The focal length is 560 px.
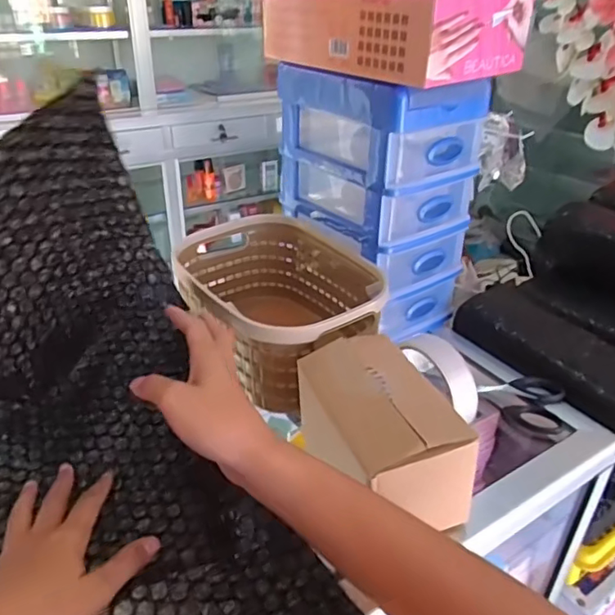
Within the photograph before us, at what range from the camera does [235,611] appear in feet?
1.13

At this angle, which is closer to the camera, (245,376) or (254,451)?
(254,451)

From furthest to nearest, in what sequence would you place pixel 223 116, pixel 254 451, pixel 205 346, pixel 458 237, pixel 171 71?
pixel 171 71 > pixel 223 116 > pixel 458 237 > pixel 205 346 > pixel 254 451

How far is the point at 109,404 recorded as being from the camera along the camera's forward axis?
0.47 metres

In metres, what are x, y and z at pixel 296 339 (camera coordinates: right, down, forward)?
(-0.009, 0.027, 0.462)

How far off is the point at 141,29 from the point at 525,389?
158.5 cm

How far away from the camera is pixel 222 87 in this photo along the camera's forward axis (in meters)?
2.15

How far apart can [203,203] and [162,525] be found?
1.64 m

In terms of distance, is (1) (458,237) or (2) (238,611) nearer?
(2) (238,611)

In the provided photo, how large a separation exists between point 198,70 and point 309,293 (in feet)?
5.77

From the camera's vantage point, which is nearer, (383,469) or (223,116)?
(383,469)

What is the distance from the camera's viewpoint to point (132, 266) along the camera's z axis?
0.51 m

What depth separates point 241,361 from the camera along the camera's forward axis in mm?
490

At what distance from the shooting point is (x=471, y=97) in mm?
514

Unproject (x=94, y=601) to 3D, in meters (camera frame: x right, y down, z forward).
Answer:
(-0.126, 0.174, 0.331)

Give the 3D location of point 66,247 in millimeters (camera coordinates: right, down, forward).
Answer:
(-187, -47, 429)

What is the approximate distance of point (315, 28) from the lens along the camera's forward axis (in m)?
0.48

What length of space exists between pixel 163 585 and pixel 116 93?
5.601 ft

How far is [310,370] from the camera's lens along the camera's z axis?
43.3 centimetres

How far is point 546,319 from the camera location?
0.59 m

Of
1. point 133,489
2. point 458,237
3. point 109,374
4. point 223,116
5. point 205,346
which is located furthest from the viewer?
point 223,116

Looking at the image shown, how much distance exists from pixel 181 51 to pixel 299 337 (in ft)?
6.25

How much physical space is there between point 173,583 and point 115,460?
0.13 metres
